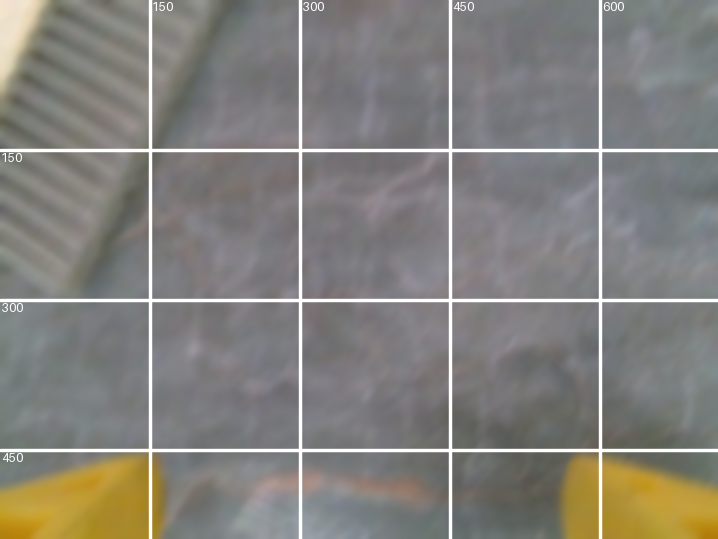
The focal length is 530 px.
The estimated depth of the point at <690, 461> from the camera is 4.9 inches.
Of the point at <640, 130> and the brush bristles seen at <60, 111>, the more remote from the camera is the brush bristles seen at <60, 111>.
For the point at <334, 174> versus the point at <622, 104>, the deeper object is the point at <334, 174>.
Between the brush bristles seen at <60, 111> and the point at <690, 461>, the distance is 9.4 inches.
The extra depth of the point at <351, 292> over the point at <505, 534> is 1.0 inches.
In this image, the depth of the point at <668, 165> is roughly 5.3 inches.
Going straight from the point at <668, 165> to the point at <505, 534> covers 4.1 inches.
